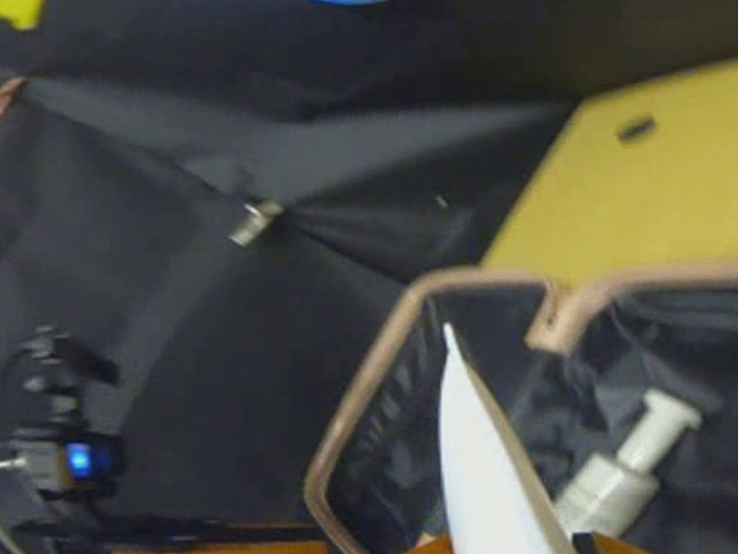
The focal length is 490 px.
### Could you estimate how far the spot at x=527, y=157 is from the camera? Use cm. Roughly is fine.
The spot at x=527, y=157 sits about 56 centimeters away.

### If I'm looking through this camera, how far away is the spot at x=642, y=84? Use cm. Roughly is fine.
About 46 centimeters.

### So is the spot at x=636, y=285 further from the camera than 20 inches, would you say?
No.

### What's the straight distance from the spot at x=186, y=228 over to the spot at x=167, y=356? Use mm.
It comes to 268 millimeters.

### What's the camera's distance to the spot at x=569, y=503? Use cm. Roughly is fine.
I'd say 23 centimeters.

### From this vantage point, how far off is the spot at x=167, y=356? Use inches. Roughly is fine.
Depth: 30 inches.

